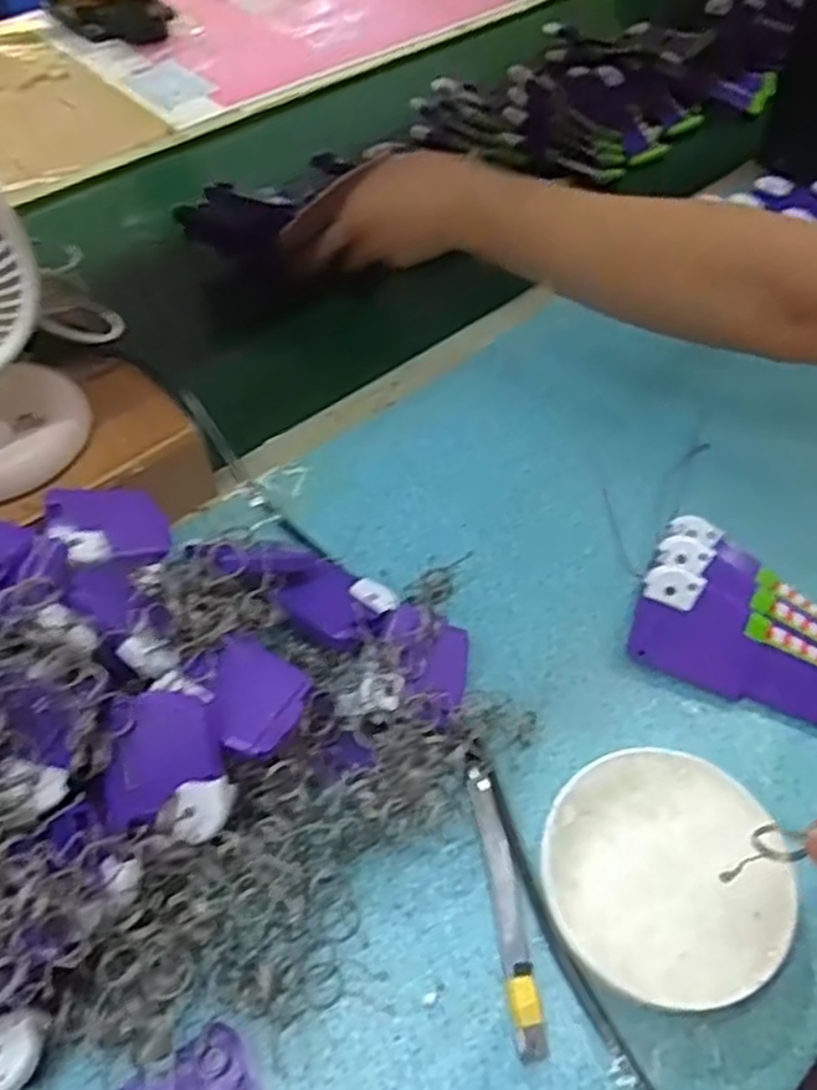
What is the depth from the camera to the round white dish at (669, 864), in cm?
36.7
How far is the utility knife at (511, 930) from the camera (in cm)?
36.9
